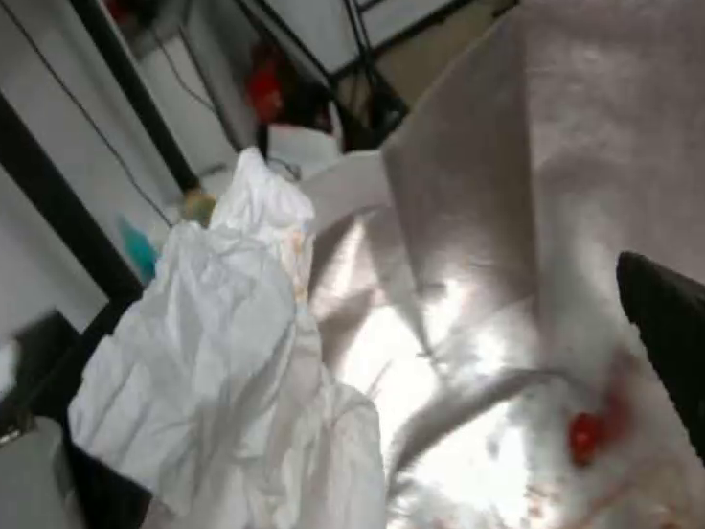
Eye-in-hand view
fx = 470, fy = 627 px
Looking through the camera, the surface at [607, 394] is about 0.38 m away.
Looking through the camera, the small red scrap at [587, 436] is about 0.39 m away.
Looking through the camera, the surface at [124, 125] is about 1.28 m away.
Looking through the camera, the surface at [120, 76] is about 1.23 m away.
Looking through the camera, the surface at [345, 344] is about 0.34 m away.
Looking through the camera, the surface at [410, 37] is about 2.91 m away.
